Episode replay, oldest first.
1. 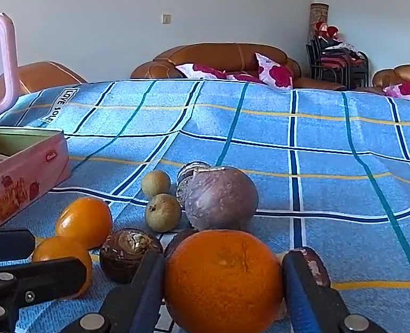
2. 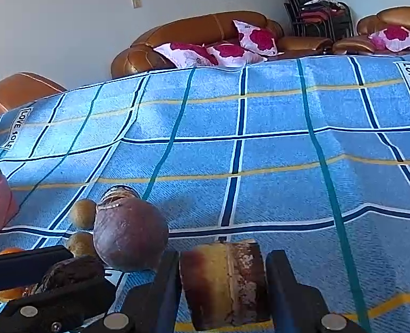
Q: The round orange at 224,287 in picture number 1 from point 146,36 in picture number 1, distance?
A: The direct distance between the round orange at 224,287 in picture number 1 and point 146,36 in picture number 1 works out to 2.87 m.
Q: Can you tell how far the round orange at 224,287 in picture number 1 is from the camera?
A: The camera is separated from the round orange at 224,287 in picture number 1 by 0.10 m.
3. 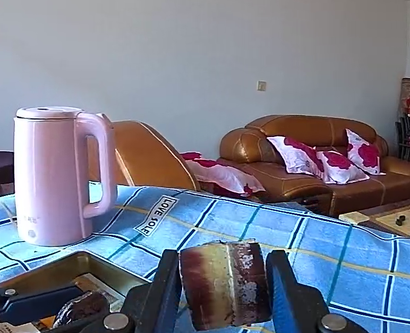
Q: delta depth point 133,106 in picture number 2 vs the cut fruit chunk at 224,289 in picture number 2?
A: From the viewpoint, point 133,106 in picture number 2 is farther than the cut fruit chunk at 224,289 in picture number 2 by approximately 0.35 m.
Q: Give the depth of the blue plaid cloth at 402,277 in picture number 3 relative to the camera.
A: The photo places the blue plaid cloth at 402,277 in picture number 3 at a depth of 0.37 m.
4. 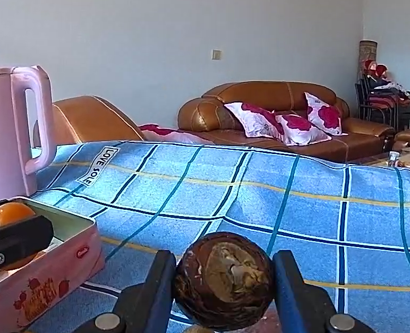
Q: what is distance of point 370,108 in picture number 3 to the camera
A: Looking through the camera, point 370,108 in picture number 3 is about 3.59 m away.
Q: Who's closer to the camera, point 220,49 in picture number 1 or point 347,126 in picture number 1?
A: In the depth comparison of point 220,49 in picture number 1 and point 347,126 in picture number 1, the closer one is point 347,126 in picture number 1.
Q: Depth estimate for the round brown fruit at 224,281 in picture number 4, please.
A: The distance from the camera to the round brown fruit at 224,281 in picture number 4 is 0.11 m.
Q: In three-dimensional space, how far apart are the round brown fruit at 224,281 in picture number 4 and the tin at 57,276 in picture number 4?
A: distance from the round brown fruit at 224,281 in picture number 4 to the tin at 57,276 in picture number 4 is roughly 0.20 m
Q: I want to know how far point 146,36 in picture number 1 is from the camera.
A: Measured from the camera, point 146,36 in picture number 1 is 2.67 m away.
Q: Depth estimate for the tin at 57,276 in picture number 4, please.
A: The depth of the tin at 57,276 in picture number 4 is 0.25 m.
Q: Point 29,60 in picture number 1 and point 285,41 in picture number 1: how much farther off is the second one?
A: From the viewpoint, point 285,41 in picture number 1 is farther than point 29,60 in picture number 1 by approximately 1.82 m.
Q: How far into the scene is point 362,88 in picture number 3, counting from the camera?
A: Along the camera's viewing axis, point 362,88 in picture number 3 is 3.48 m out.
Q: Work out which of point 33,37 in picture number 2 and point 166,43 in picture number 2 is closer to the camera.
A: Of point 166,43 in picture number 2 and point 33,37 in picture number 2, the one nearer the lens is point 33,37 in picture number 2.
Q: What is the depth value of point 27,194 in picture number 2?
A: The distance between the camera and point 27,194 in picture number 2 comes out to 0.33 m.
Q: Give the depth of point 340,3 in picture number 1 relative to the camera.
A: Point 340,3 in picture number 1 appears at a camera distance of 3.83 m.
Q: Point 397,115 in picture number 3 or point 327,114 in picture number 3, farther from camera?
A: Measured from the camera, the farther of point 397,115 in picture number 3 and point 327,114 in picture number 3 is point 397,115 in picture number 3.
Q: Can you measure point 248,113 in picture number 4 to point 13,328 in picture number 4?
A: distance from point 248,113 in picture number 4 to point 13,328 in picture number 4 is roughly 2.36 m
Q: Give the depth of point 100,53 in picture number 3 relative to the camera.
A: In camera coordinates, point 100,53 in picture number 3 has a depth of 2.23 m.
